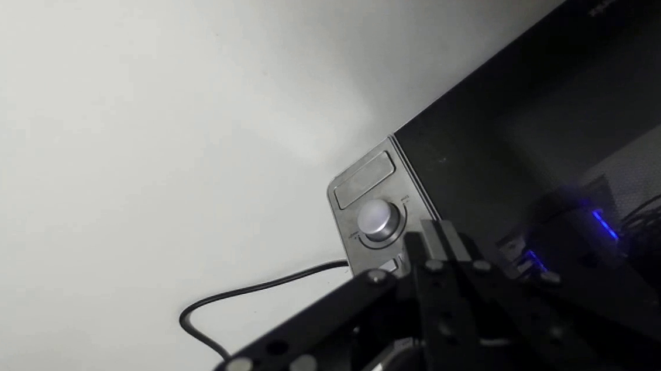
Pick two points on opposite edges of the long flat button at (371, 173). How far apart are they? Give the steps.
True size ≈ 5.8 cm
Edges: (337, 199), (391, 159)
Size in the image = √((391 - 337)² + (199 - 159)²) = 67 px
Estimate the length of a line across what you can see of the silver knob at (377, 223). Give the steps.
True size ≈ 3.2 cm
Edges: (369, 241), (388, 202)
Size in the image = √((388 - 369)² + (241 - 202)²) = 43 px
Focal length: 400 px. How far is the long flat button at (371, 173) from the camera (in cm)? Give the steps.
Distance = focal length · true size / size in the image = 400 · 5.8 / 67 = 34.6 cm
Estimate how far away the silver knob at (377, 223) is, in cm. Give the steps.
Distance = focal length · true size / size in the image = 400 · 3.2 / 43 = 29.8 cm
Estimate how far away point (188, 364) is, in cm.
57.4
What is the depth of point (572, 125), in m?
0.26
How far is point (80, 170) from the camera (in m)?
0.30
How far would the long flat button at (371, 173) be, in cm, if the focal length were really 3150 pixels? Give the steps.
Distance = focal length · true size / size in the image = 3150 · 5.8 / 67 = 272.7 cm
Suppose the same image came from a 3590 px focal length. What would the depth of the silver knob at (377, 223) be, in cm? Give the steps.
Distance = focal length · true size / size in the image = 3590 · 3.2 / 43 = 267.2 cm
